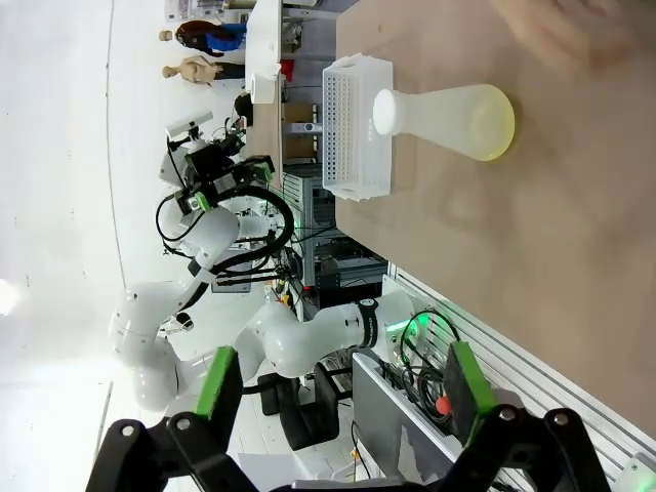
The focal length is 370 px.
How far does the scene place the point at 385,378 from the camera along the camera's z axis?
1.049m

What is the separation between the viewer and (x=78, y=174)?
13.396 feet

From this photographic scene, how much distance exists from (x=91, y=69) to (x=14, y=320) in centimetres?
376.2

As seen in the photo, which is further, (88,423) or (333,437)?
(88,423)

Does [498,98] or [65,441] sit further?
[65,441]

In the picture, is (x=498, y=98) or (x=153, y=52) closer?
(x=498, y=98)

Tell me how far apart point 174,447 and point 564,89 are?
453 millimetres

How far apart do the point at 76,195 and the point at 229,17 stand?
10.416 ft

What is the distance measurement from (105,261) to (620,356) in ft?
17.673

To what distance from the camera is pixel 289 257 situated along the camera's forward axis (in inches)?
84.18

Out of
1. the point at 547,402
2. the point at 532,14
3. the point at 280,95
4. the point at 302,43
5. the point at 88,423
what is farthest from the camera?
the point at 302,43

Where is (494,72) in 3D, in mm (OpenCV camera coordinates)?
(221, -240, 421)

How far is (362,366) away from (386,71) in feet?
2.771

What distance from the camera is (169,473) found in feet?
0.283

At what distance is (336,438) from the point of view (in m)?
2.479

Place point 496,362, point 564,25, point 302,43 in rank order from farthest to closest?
point 302,43
point 496,362
point 564,25

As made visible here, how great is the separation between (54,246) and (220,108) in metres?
3.021

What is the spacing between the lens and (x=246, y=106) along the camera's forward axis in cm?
230.2

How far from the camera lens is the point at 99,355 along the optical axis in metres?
4.111

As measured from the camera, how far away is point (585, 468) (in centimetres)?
6.5

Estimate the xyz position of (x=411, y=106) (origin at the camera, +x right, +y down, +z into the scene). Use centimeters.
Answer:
(8.7, -15.5, 36.6)

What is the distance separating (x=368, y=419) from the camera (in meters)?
1.131

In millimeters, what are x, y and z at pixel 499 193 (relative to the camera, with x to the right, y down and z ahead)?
(226, -78, 453)
